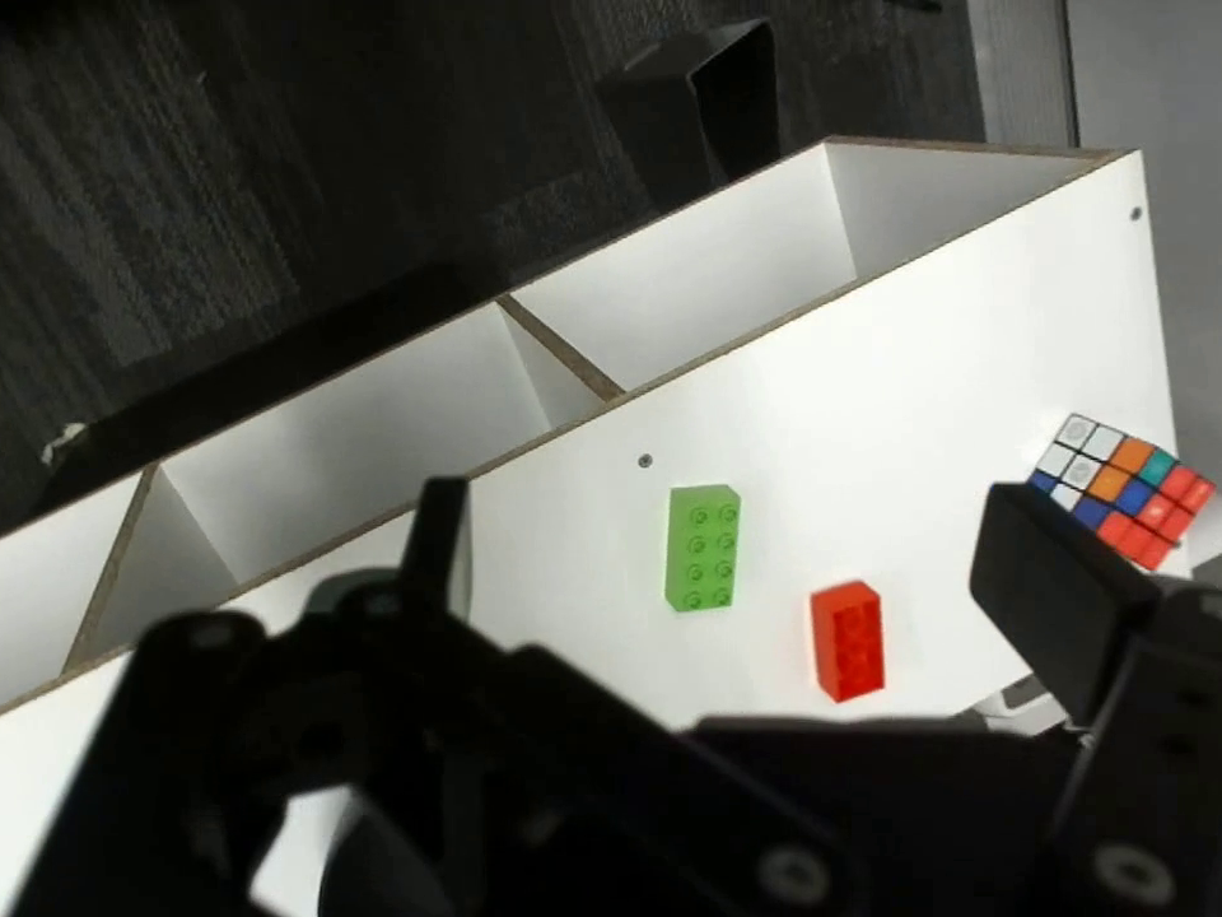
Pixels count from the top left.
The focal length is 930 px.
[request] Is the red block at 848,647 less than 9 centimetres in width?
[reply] yes
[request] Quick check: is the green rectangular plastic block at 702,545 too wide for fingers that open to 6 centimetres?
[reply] no
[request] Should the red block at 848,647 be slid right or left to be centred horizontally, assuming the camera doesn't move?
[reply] left
